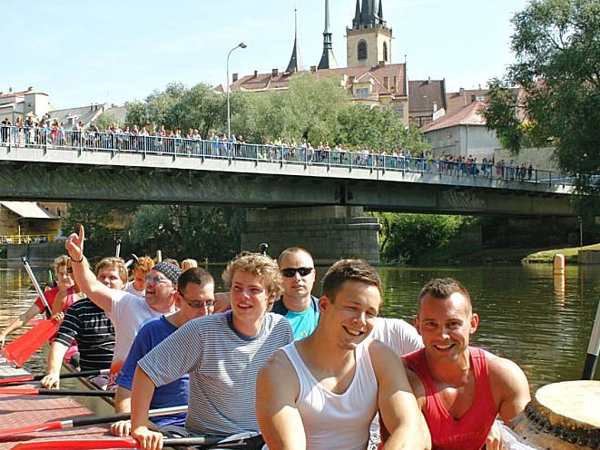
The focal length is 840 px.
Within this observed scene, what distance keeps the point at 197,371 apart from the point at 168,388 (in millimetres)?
1364

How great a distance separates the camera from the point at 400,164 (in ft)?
143

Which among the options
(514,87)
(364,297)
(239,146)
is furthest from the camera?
(514,87)

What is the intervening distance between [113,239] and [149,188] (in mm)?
31646

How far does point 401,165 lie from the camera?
143 ft

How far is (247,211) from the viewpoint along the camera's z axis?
50.9 m

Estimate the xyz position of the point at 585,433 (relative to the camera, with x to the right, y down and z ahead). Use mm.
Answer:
(942, 686, 2774)

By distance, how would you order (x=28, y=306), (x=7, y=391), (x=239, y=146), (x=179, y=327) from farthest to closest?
(x=239, y=146) > (x=28, y=306) > (x=7, y=391) > (x=179, y=327)

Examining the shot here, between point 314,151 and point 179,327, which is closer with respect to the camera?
point 179,327

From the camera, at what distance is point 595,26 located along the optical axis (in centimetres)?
3989

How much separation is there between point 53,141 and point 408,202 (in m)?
22.3

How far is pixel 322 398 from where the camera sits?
3.70 meters

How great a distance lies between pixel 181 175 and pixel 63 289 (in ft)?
87.1

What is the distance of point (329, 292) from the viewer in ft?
12.3

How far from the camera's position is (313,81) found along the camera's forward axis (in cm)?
5922

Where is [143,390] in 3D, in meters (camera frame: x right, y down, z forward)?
(-0.90, 0.96, 4.84)

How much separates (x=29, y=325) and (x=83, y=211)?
163 feet

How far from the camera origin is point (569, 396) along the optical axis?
3.07 metres

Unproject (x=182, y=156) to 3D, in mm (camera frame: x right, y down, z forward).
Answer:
(-4852, -2841, 34699)

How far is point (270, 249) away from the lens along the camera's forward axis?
158 ft

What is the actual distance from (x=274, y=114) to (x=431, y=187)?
37.7 feet

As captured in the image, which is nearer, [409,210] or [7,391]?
[7,391]

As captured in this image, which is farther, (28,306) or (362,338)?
(28,306)
